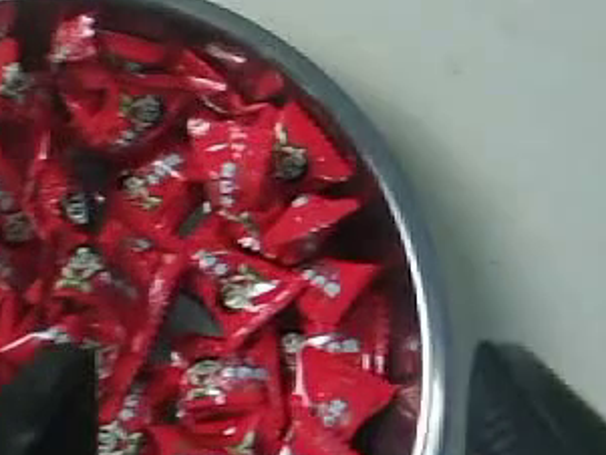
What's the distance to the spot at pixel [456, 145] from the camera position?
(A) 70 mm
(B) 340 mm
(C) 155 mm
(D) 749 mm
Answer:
(B)
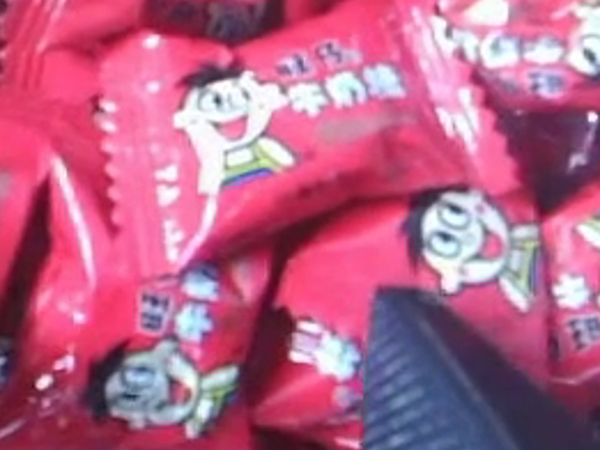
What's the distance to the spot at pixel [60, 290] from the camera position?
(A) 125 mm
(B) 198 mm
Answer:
(A)
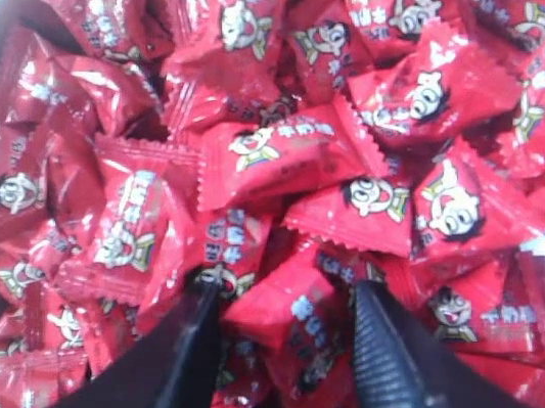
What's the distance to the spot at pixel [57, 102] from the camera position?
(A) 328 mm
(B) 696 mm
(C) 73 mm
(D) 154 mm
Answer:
(D)
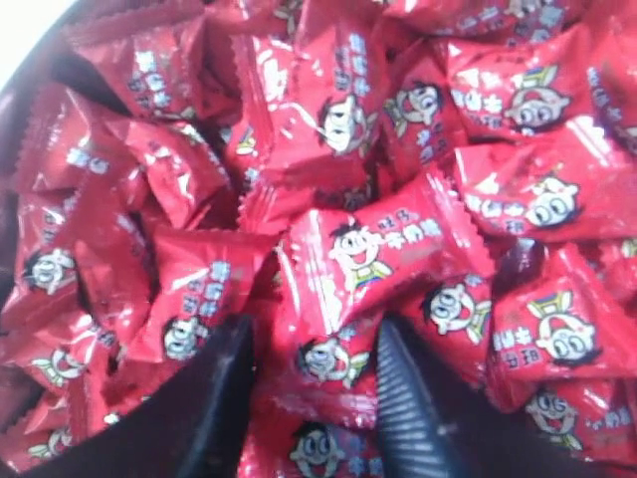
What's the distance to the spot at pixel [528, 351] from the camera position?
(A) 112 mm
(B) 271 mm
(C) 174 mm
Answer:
(A)
